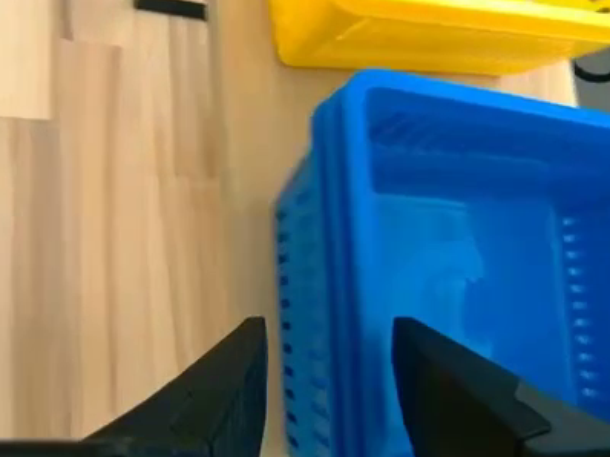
For the fingers to point straight at the yellow basket seen at (x=437, y=22), how much horizontal and vertical travel is needed?
Move 0.030 metres to the right and 0.067 metres up.
My fingers vs the blue basket seen at (x=492, y=213): how far apart, left to right?
For the blue basket seen at (x=492, y=213): 0.069 metres to the right.
Give me the depth of the yellow basket seen at (x=437, y=22).
The yellow basket seen at (x=437, y=22) sits about 0.140 metres away.
How much farther forward along the gripper's pointing direction is the blue basket seen at (x=492, y=213) than the fingertips?
0.094 metres or so.
